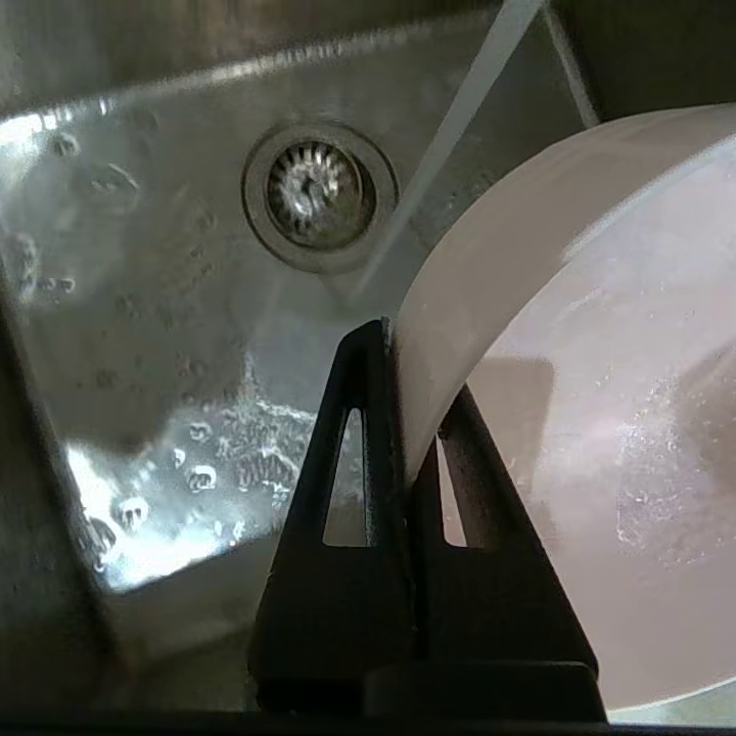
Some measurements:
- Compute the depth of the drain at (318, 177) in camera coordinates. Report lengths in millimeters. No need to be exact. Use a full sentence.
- The drain at (318, 177) has a depth from the camera of 501mm.
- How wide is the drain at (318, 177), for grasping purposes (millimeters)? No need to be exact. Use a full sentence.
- The real-world width of the drain at (318, 177) is close to 108mm.
